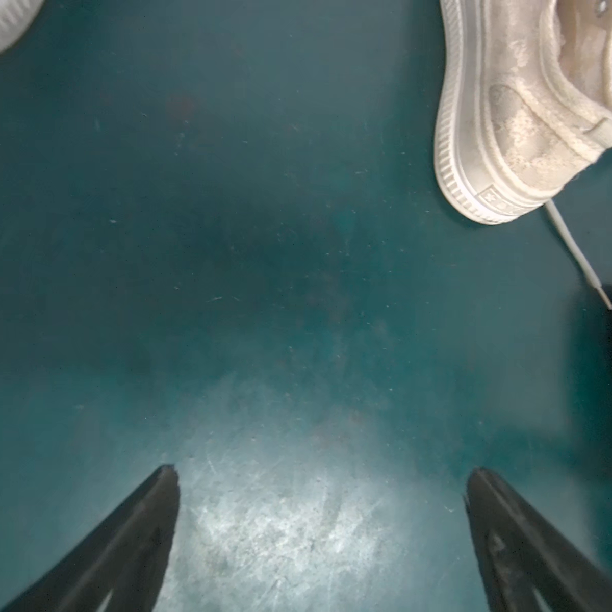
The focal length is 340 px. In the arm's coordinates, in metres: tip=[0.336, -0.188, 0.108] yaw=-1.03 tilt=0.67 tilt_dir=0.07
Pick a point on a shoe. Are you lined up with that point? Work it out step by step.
Shoe: at (531, 118)
Going straight down, the gripper lands at: (266, 421)
Error right in the picture ≈ 0.122 m
Error up in the picture ≈ 0.146 m
Picture right, in the arm's axes = (cos(yaw), sin(yaw)) = (cos(-1.03), sin(-1.03)) = (0.515, -0.857)
Picture up, in the arm's axes = (-sin(yaw), cos(yaw)) = (0.857, 0.515)
Move = error right × picture right + error up × picture up = 0.122 × (0.515, -0.857) + 0.146 × (0.857, 0.515) = (0.188, -0.029) m
Target = tip + move = (0.336, -0.188) + (0.188, -0.029) = (0.524, -0.217) m
Length of the move = √(0.188² + (-0.029)²) = 0.190 m
Lined up (within 0.02 m)? 0.190 ≥ 0.02, so no
